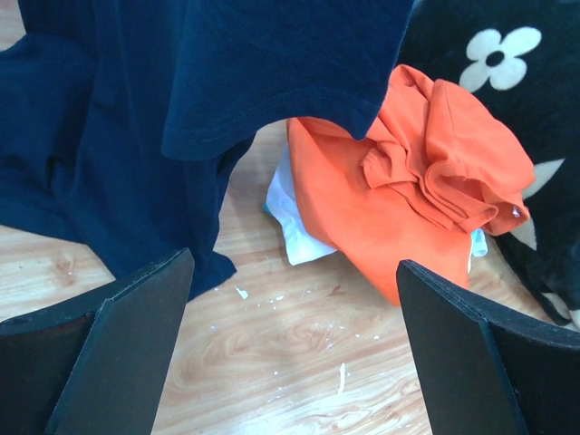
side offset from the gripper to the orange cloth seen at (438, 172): right by 0.142 m
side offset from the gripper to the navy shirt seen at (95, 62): left by 0.202 m
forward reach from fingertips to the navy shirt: 0.255 m
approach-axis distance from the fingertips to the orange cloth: 0.191 m
